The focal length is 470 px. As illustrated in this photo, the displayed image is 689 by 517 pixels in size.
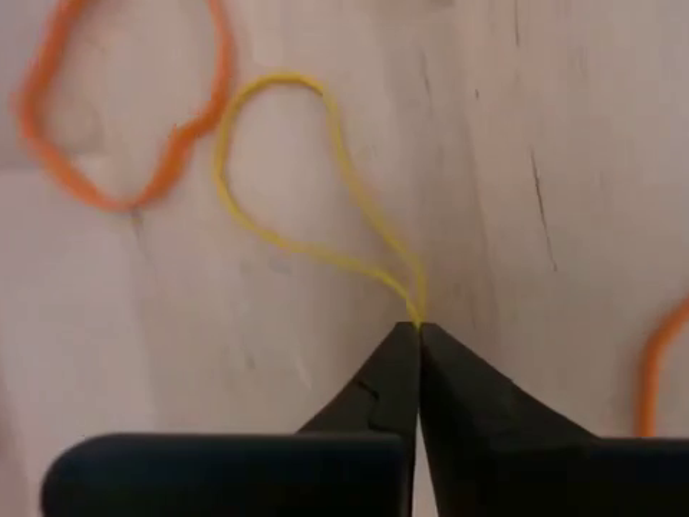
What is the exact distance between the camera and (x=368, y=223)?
116 mm

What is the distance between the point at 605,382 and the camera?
4.34 inches

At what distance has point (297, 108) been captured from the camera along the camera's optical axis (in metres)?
0.117

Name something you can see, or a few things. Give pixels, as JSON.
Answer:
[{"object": "thin yellow rubber band", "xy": [300, 187]}]

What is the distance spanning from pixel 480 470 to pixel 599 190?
7.8 cm

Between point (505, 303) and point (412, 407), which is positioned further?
point (505, 303)

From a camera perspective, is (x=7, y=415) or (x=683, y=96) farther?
(x=7, y=415)

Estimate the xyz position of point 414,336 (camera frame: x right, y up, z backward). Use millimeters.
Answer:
(15, -16, -97)

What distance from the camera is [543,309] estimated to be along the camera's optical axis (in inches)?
4.38

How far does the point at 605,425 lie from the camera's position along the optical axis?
0.364 ft

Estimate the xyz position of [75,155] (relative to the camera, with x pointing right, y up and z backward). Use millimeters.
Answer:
(-70, 27, -126)

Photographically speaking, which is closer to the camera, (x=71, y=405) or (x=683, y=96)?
(x=683, y=96)

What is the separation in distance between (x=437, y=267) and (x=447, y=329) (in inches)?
0.62

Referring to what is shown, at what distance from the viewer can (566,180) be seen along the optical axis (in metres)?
0.108

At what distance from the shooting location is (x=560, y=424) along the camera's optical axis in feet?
0.195

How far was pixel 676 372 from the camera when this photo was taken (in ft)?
0.352

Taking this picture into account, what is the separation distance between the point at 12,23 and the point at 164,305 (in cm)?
8.3

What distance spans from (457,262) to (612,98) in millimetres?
54
